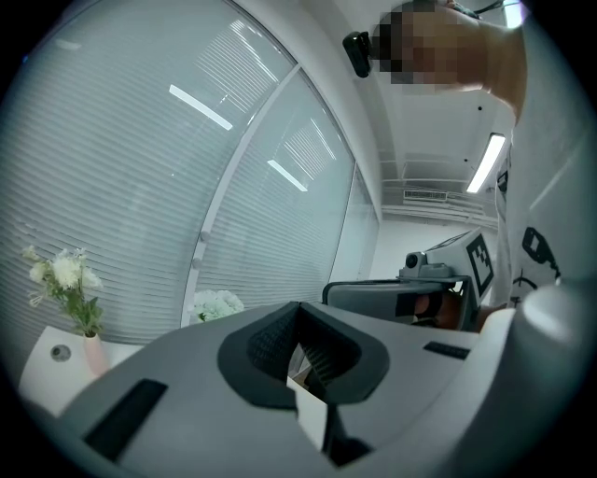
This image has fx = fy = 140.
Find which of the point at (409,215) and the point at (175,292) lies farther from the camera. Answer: Farther: the point at (409,215)
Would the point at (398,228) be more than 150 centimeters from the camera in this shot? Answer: Yep
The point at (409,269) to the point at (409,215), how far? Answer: Straight line: 378.0 centimeters.
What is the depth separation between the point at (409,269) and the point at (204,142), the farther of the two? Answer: Around 23.5 centimeters, I think.
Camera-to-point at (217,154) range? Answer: The point at (217,154) sits about 42.6 centimeters away.
